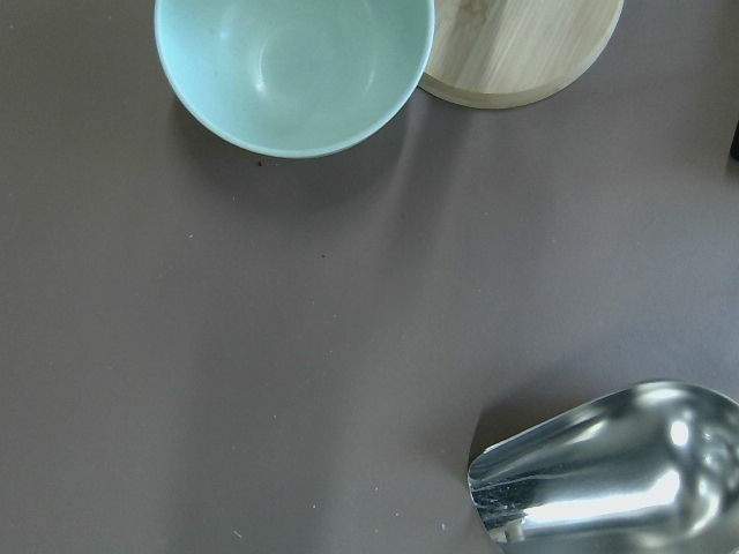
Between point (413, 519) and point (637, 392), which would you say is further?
point (413, 519)

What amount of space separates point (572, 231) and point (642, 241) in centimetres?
4.1

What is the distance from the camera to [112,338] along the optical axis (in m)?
0.313

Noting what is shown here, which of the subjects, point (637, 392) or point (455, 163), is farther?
point (455, 163)

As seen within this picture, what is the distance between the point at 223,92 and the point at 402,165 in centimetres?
10.6

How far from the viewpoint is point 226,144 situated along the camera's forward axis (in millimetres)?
313

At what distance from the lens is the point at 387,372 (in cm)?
31.1

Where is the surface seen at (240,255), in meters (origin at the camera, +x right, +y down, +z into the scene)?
(-0.076, -0.012, 0.312)

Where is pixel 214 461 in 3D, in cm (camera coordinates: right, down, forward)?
(-9.1, 10.9, 31.2)

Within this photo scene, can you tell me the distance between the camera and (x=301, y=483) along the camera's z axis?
311 mm

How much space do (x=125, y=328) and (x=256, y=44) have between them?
181 millimetres

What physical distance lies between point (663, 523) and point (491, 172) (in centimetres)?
21.3

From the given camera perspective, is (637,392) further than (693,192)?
No

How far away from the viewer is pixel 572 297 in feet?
1.016

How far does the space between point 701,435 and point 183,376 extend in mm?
285

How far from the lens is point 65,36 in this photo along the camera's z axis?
1.033 ft

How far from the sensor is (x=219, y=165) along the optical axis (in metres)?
0.313

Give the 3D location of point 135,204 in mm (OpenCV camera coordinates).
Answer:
(-138, -41, 313)

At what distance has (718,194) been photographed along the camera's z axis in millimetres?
309

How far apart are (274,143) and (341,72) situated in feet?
0.217

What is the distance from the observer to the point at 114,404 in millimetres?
313
